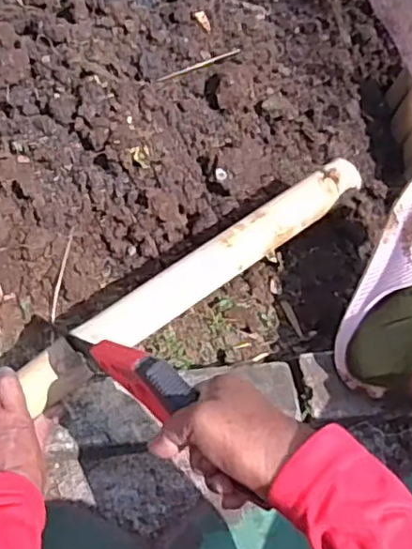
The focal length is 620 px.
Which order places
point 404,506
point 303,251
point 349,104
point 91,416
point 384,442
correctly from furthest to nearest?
1. point 349,104
2. point 303,251
3. point 384,442
4. point 91,416
5. point 404,506

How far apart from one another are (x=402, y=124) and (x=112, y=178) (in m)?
0.460

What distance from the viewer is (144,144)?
2.603 ft

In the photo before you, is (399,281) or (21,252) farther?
(21,252)

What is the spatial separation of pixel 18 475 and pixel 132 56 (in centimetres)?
58.6

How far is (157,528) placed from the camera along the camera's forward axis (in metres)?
0.654

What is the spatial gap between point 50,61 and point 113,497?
0.588 metres

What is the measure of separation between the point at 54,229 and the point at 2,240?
2.73 inches

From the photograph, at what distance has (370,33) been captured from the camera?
38.78 inches

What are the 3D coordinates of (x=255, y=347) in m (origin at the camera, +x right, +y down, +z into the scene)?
(0.058, 0.088, 0.761)

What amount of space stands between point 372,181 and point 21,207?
484 mm

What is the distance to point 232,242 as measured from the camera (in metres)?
0.693

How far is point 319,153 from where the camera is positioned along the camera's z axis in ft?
2.966

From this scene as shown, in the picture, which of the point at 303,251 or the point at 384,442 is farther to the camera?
the point at 303,251

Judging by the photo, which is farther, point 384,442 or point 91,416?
point 384,442

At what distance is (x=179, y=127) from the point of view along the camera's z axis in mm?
846

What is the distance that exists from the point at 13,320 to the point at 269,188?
390 millimetres

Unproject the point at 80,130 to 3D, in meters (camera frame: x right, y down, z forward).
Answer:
(-0.167, -0.190, 0.793)

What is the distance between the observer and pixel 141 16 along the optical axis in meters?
0.917

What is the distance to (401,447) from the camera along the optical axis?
0.715 metres

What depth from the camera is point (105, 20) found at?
2.886 feet

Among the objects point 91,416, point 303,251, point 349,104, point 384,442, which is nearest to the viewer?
point 91,416

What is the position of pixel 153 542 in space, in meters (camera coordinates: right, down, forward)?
(-0.057, 0.278, 0.649)
